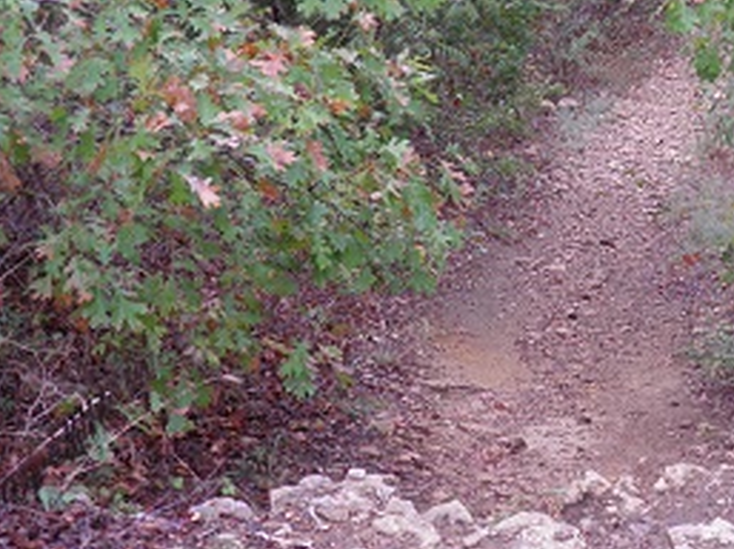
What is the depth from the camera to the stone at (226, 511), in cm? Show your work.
Edges: (189, 511), (253, 510)
Physical size parallel to the image plane ≈ 15.6 cm
Size in pixels = √((253 - 189)² + (511 - 510)²) = 64 px
Focal length ≈ 1730 px
Depth = focal length · physical size / size in pixels = 1730 · 15.6 / 64 = 421.7 cm
